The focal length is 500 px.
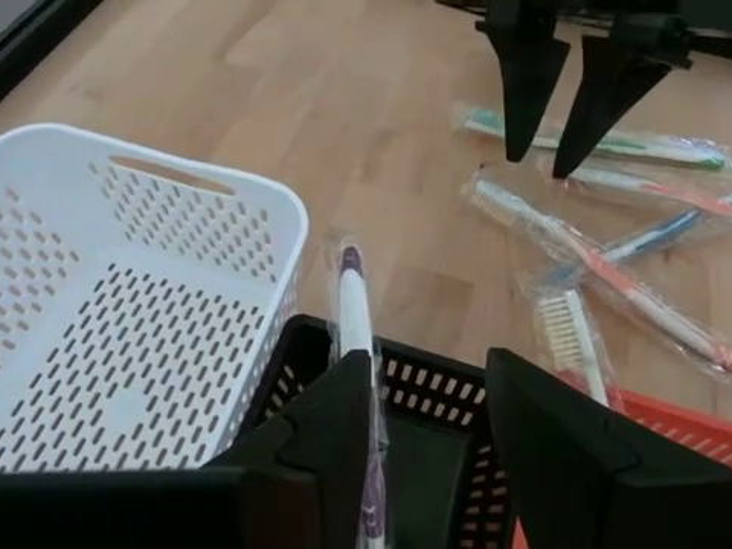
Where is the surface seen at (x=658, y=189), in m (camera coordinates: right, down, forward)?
(0.197, -0.057, 0.326)

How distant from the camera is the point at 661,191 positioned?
1.069 feet

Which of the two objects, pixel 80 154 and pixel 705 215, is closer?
pixel 80 154

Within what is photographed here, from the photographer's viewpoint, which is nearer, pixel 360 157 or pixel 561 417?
pixel 561 417

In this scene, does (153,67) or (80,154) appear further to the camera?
(153,67)

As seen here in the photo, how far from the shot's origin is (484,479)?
0.714 feet

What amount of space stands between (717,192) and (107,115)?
0.42 meters

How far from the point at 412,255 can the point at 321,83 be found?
16.1 cm

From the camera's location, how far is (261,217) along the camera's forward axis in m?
0.23

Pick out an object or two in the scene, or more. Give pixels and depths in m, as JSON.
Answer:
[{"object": "black tray", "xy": [421, 397], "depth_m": 0.236}, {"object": "purple-accented toothbrush", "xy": [351, 298], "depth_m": 0.205}]

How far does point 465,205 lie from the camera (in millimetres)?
317

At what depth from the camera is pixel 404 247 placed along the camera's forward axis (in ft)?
0.98

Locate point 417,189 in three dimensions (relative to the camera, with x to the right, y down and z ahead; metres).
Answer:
(0.033, -0.055, 0.322)

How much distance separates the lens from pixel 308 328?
0.710ft

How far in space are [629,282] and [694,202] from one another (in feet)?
0.30

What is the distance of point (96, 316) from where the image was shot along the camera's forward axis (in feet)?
0.87

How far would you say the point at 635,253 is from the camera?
0.982 ft

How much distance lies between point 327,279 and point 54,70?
26.5cm
